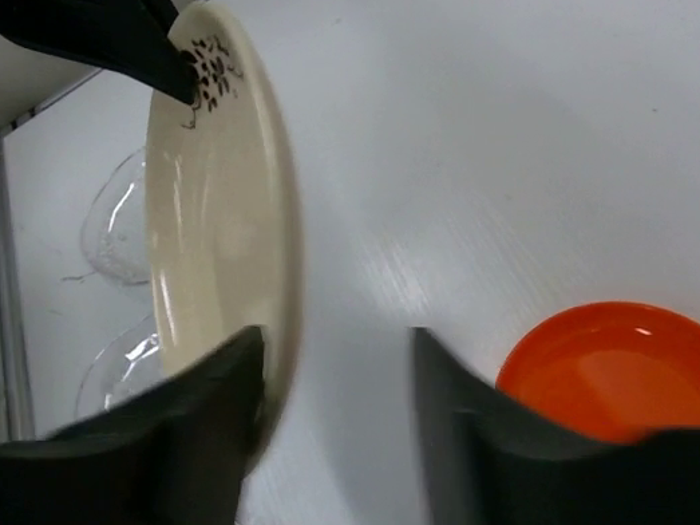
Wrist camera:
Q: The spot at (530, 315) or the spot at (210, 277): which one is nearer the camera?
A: The spot at (210, 277)
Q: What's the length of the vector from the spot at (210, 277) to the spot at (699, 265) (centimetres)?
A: Approximately 30.6 cm
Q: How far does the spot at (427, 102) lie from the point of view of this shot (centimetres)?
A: Approximately 45.6 cm
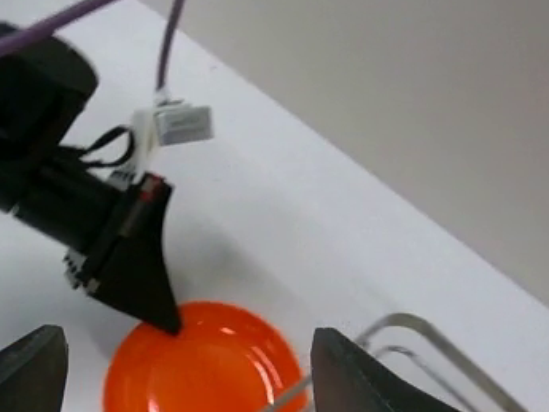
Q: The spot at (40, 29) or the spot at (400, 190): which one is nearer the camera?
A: The spot at (40, 29)
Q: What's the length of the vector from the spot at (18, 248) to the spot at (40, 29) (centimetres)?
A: Approximately 23.7 cm
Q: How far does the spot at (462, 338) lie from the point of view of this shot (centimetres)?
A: Approximately 53.7 cm
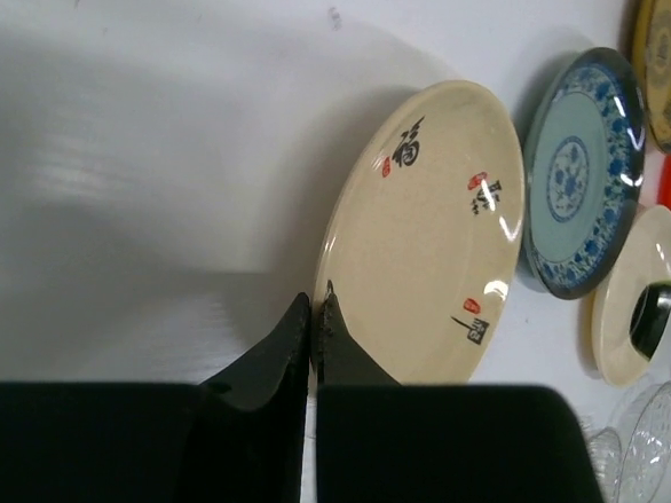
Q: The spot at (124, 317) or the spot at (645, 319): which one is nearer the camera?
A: The spot at (124, 317)
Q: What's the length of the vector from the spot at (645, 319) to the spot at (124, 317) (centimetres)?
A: Approximately 43.4 cm
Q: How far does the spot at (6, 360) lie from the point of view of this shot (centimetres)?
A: Approximately 12.1 cm
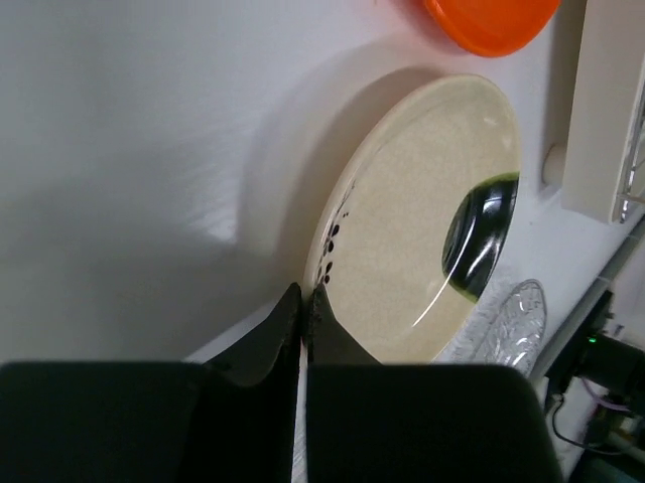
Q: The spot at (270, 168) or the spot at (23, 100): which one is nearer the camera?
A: The spot at (23, 100)
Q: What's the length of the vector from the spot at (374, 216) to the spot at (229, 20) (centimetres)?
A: Approximately 9.4 cm
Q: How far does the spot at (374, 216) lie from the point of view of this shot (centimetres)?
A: Approximately 17.2 cm
